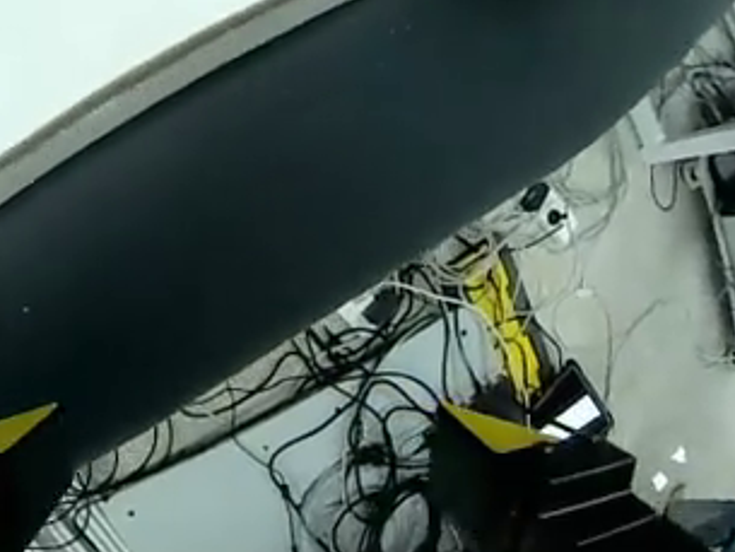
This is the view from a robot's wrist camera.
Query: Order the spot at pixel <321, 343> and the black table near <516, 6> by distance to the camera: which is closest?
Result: the black table near <516, 6>
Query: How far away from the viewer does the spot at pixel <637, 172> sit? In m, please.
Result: 1.257 meters
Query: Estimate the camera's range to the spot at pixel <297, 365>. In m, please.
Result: 0.887 meters
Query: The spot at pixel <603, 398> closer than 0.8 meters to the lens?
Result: no
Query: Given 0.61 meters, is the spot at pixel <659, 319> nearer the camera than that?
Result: no
